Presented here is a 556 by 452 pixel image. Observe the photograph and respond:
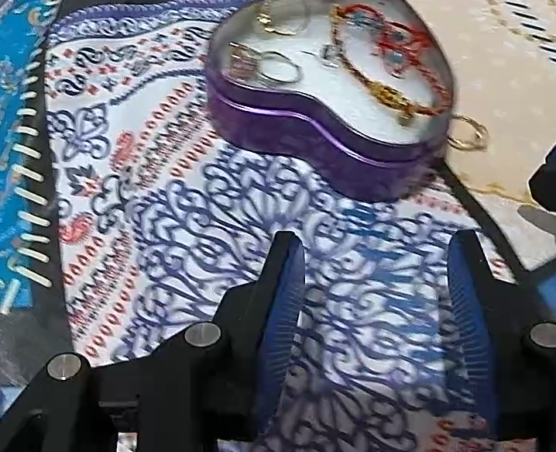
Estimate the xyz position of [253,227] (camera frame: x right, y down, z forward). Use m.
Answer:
(-0.009, 0.001, 0.175)

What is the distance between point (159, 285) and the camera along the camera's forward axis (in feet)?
0.55

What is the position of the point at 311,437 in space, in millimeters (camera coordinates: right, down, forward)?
(7, 67, 139)

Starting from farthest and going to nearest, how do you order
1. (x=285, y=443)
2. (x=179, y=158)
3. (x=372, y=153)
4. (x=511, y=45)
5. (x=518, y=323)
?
1. (x=511, y=45)
2. (x=179, y=158)
3. (x=372, y=153)
4. (x=285, y=443)
5. (x=518, y=323)

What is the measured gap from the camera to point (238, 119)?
0.18 m

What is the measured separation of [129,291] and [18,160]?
0.264 feet

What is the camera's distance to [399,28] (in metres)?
0.19

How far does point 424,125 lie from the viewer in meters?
0.17

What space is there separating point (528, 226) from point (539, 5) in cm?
17.0

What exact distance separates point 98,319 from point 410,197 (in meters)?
0.13

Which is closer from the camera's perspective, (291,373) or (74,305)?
(291,373)

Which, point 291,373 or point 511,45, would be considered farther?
point 511,45

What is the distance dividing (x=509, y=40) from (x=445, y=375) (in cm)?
18.9

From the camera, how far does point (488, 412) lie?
0.07 meters

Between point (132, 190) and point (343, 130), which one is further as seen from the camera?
point (132, 190)

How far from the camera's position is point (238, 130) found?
181 mm

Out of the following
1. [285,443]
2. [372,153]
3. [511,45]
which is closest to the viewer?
[285,443]

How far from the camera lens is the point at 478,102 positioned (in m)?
0.21

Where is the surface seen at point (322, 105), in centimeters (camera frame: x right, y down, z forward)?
(1.5, -4.2, 16.1)

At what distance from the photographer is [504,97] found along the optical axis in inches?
8.20

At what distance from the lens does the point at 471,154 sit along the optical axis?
0.19 metres

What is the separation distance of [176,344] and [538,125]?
0.19 m

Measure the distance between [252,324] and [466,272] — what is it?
48 mm
